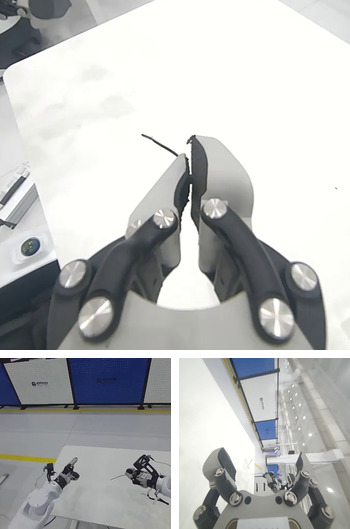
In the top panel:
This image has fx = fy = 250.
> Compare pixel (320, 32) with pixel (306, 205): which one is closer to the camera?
Closer: pixel (306, 205)
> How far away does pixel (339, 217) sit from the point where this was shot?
Looks like 28.5 cm.
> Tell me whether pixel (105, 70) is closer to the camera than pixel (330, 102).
no
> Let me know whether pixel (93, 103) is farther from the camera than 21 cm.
yes
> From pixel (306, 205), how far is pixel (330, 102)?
They're about 17.9 cm apart.
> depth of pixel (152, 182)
Pixel (152, 182) sits about 35.2 cm away.
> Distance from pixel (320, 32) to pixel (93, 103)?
Close to 45.0 cm.
